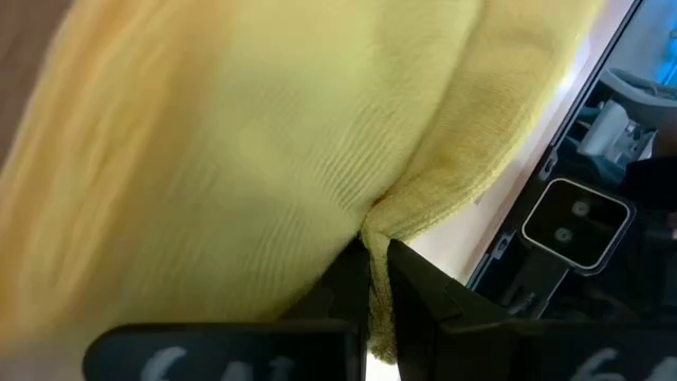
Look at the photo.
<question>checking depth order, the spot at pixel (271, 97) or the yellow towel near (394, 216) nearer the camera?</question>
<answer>spot at pixel (271, 97)</answer>
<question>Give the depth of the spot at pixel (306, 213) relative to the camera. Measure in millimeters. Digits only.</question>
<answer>89</answer>
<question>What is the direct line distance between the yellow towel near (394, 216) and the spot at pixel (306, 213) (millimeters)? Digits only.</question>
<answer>29</answer>
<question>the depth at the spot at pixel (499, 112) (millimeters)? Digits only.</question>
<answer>113</answer>
